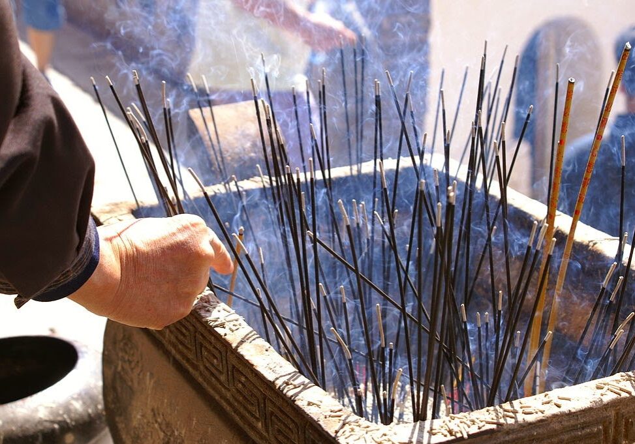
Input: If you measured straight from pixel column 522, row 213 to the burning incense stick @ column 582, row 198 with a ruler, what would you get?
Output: about 0.34 metres
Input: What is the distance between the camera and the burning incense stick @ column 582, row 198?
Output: about 1.12 metres
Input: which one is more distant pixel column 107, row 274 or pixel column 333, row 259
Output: pixel column 333, row 259
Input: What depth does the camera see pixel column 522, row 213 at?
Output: about 1.46 metres
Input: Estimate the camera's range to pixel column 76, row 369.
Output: about 1.46 metres
